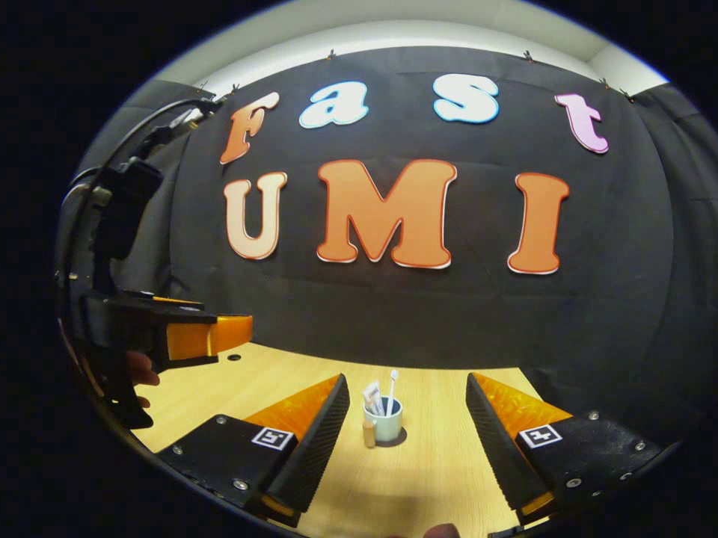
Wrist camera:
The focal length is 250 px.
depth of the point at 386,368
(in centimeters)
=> Its depth is about 68.6 cm.
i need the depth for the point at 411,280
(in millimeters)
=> That's 619 mm.
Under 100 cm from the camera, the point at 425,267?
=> Yes
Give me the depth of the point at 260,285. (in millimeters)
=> 762 mm, roughly.
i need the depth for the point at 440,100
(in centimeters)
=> Roughly 48.3 cm.
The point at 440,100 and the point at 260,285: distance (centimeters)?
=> That's roughly 84.9 cm.
